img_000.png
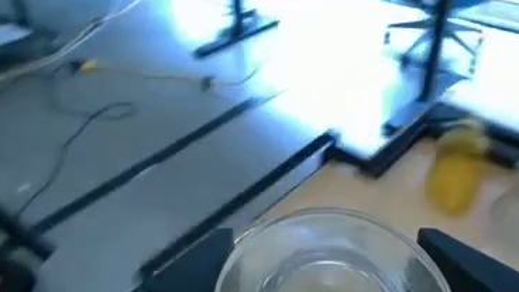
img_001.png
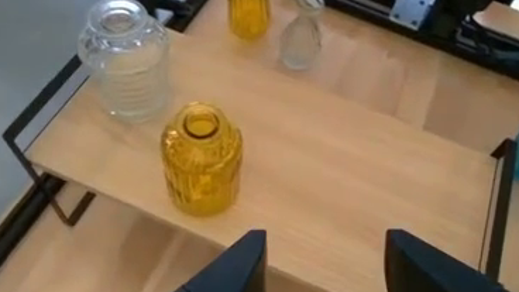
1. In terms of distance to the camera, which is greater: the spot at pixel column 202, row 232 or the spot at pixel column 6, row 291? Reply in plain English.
Between the spot at pixel column 202, row 232 and the spot at pixel column 6, row 291, the object deeper in the scene is the spot at pixel column 6, row 291.
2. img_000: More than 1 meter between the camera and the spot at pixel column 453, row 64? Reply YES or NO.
YES
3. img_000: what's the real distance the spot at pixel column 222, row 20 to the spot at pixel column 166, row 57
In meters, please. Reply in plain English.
Measured point to point, the spot at pixel column 222, row 20 and the spot at pixel column 166, row 57 are 0.65 meters apart.
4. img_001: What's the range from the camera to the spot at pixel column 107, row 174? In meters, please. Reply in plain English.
The range from the camera to the spot at pixel column 107, row 174 is 0.40 meters.
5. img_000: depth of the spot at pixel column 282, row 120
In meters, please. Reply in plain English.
The distance between the lens and the spot at pixel column 282, row 120 is 2.26 meters.
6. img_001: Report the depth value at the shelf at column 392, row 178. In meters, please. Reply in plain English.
In camera coordinates, the shelf at column 392, row 178 has a depth of 0.42 meters.
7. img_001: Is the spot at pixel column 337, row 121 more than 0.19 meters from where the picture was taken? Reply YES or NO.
YES
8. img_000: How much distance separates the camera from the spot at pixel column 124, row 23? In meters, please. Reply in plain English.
From where the picture was taken, the spot at pixel column 124, row 23 is about 3.32 meters away.
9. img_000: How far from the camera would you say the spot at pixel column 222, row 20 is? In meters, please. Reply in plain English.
Measured from the camera, the spot at pixel column 222, row 20 is 3.34 meters away.
